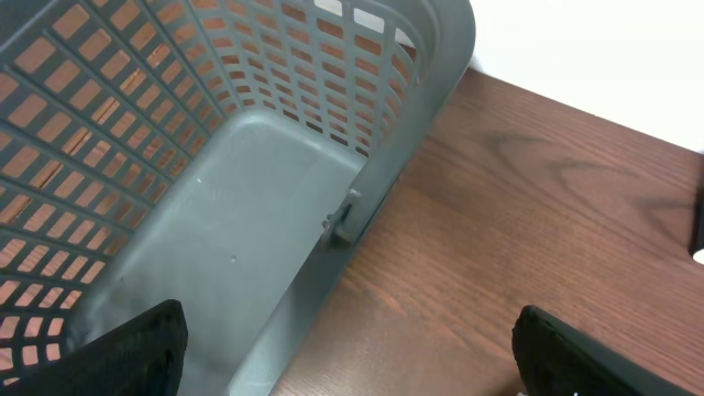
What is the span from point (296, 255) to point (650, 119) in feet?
1.550

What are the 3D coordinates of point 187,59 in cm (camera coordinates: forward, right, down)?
(36.6, -17.3, -14.3)

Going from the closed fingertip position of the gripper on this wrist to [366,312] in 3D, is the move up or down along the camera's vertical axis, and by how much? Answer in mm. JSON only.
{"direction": "down", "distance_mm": 98}

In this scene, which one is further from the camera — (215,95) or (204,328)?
(215,95)

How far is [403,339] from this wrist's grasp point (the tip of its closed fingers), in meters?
0.332

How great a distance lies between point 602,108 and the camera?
467 millimetres

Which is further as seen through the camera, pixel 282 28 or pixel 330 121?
pixel 330 121

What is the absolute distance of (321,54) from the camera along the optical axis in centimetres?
31.2

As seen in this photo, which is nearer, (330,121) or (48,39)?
(48,39)

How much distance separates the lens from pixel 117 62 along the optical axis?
0.308 meters

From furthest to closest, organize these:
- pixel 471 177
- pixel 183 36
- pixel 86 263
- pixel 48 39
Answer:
pixel 471 177 > pixel 86 263 > pixel 183 36 > pixel 48 39

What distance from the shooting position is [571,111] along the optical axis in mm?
484

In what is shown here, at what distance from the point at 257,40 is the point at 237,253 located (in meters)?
0.231

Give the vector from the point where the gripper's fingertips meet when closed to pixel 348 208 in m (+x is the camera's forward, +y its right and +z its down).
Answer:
(0.064, -0.002, -0.029)

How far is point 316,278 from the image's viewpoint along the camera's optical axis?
0.509 feet

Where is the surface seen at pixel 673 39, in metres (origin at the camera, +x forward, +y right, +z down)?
(0.356, 0.320, -0.160)

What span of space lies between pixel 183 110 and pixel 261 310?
236 mm

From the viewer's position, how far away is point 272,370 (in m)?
0.145

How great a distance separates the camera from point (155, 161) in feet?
1.284

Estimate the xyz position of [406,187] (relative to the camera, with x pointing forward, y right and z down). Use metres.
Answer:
(0.460, 0.066, -0.014)

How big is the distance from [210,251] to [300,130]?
181 millimetres

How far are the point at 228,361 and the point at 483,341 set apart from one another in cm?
27.6

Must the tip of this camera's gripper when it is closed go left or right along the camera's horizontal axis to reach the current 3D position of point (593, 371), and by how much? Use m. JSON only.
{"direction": "right", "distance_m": 0.045}

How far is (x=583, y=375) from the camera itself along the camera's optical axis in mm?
68

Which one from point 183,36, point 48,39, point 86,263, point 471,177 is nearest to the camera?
point 48,39

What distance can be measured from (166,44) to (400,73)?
0.230 m

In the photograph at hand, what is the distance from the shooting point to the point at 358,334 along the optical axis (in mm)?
402
